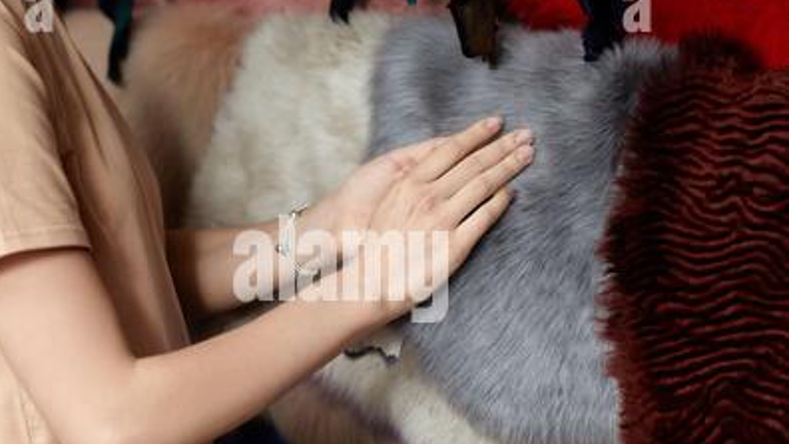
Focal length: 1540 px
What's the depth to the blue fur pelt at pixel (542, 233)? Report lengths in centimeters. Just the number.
130

